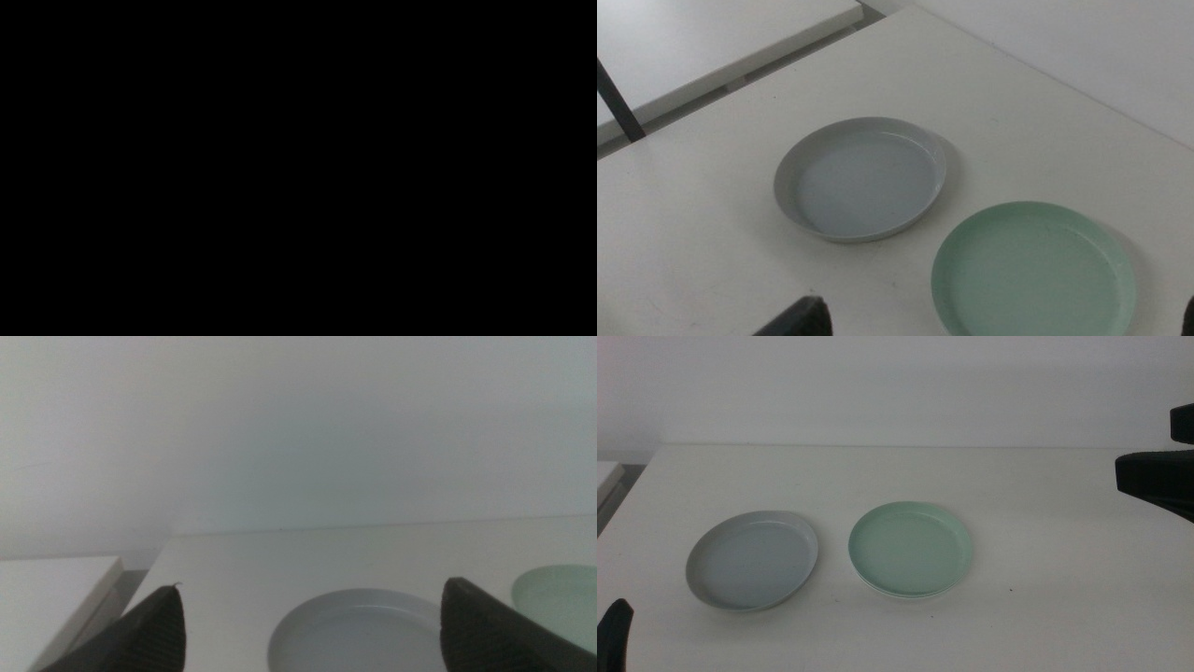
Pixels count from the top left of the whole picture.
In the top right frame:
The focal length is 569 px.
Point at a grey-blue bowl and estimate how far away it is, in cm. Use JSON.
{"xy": [862, 180], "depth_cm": 63.2}
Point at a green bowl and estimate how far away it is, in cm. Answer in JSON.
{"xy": [1034, 289], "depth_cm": 53.6}
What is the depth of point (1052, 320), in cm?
51.4
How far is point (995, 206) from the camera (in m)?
0.580
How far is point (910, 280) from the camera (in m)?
0.547
